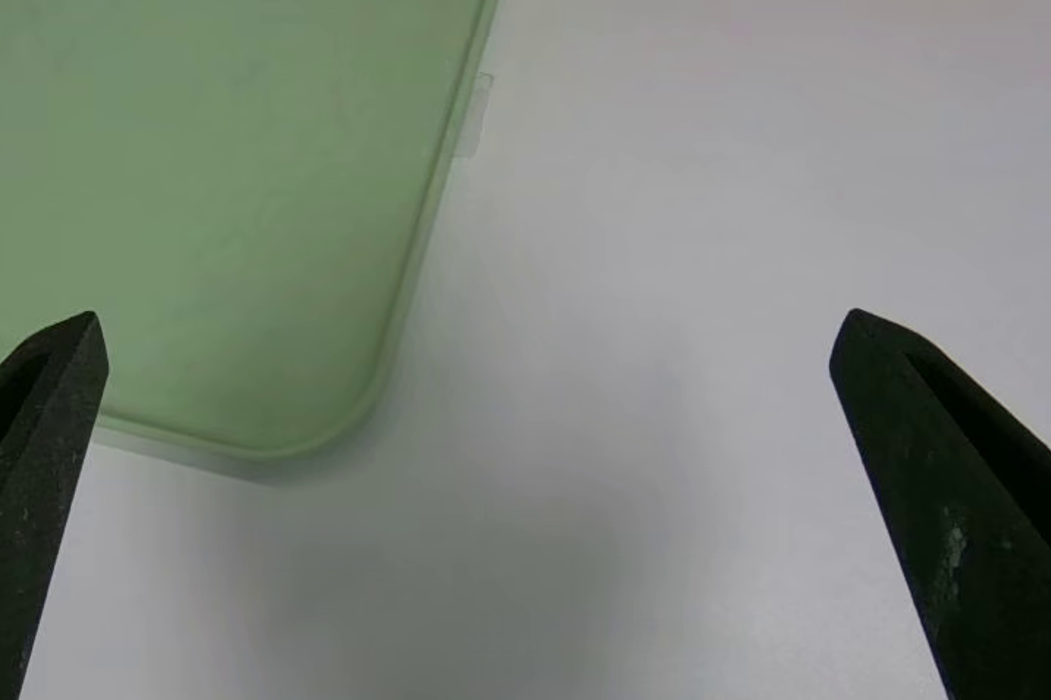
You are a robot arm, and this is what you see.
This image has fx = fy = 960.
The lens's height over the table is 0.25 m.
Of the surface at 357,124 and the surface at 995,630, the surface at 357,124 is lower.
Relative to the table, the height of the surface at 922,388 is 0.15 m.
